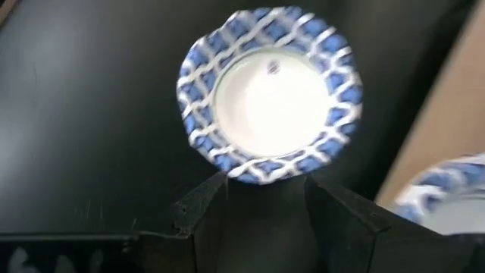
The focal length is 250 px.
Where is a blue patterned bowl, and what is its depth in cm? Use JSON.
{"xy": [270, 86], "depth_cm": 28.7}
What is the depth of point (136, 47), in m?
0.305
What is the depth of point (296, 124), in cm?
27.6
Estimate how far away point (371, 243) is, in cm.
6.0
